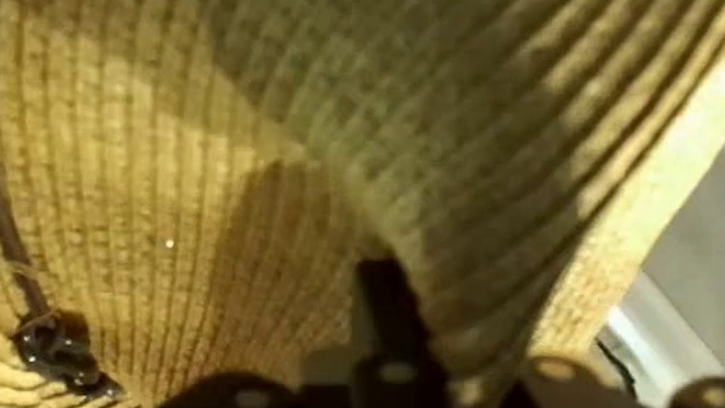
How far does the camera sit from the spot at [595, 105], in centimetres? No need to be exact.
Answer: The spot at [595, 105] sits about 14 centimetres away.
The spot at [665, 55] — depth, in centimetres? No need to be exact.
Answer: Around 14 centimetres.
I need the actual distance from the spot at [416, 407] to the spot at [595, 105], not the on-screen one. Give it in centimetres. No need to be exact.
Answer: Roughly 5 centimetres in a straight line.
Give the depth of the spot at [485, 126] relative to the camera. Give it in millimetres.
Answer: 139 millimetres from the camera.
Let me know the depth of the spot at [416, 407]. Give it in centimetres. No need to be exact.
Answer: Maybe 12 centimetres.
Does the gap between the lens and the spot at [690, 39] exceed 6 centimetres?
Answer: yep
